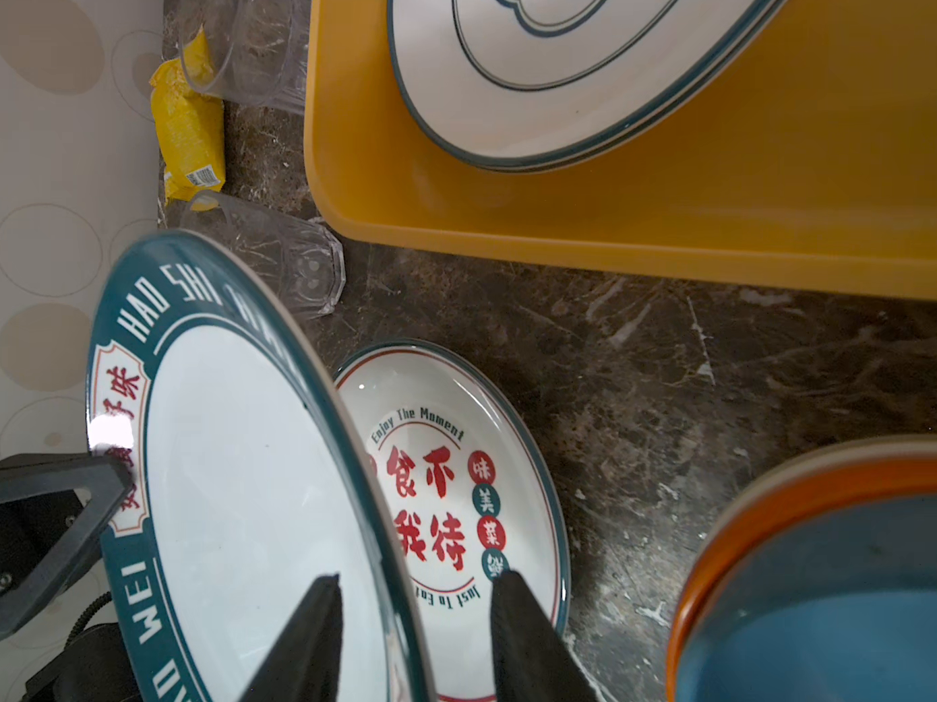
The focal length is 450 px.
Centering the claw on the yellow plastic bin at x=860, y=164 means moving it 14.8 centimetres to the right and 6.9 centimetres up.
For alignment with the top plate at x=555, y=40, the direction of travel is right.
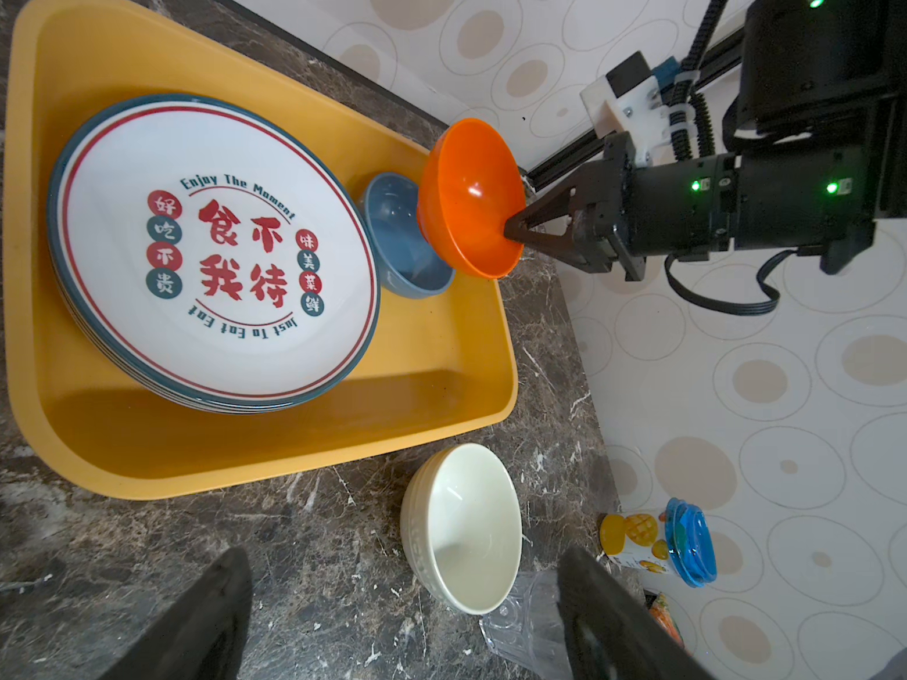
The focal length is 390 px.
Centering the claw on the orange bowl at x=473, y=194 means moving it 6.5 centimetres to the right and 4.7 centimetres up.
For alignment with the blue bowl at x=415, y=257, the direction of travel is right.
